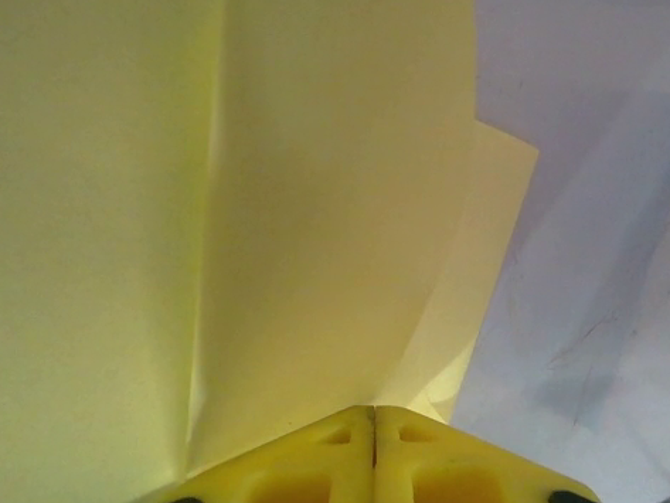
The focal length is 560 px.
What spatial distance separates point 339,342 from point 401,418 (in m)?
0.015

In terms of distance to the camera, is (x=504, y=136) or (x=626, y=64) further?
(x=626, y=64)

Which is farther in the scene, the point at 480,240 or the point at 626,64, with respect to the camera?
the point at 626,64

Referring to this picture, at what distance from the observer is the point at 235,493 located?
67 millimetres

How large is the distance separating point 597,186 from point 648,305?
91 mm

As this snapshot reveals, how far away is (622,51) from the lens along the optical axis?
0.405 feet

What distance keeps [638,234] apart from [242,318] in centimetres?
14.4

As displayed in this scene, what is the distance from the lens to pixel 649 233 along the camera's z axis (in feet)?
0.580

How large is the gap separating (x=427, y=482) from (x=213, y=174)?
4.7 centimetres

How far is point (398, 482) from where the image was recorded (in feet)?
0.222

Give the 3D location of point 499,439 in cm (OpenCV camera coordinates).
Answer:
(4.1, 4.6, 13.7)

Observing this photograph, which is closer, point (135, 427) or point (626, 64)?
point (135, 427)

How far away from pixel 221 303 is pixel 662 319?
0.213 meters

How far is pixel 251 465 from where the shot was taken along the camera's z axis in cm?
7.3

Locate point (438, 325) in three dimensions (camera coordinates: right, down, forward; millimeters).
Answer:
(19, 14, 103)

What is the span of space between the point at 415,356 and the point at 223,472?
0.137 feet

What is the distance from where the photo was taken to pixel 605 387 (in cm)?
19.1

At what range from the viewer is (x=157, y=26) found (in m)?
0.052

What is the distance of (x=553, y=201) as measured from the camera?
0.394ft

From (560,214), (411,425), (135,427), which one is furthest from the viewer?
(560,214)

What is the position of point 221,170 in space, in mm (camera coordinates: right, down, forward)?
(-13, -9, 65)

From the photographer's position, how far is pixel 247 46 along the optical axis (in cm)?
6.1

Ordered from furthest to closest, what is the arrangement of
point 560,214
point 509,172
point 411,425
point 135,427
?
point 560,214 > point 509,172 > point 411,425 > point 135,427
